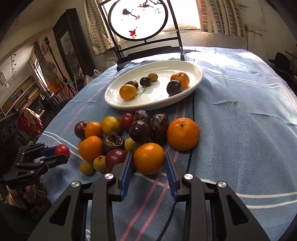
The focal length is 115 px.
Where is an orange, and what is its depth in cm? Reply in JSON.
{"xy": [148, 158], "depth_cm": 11.2}
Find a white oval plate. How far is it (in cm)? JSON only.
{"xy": [111, 96], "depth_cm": 28.2}
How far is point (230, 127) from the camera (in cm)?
14.1
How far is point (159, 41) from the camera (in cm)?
44.2
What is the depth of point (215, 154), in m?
0.116
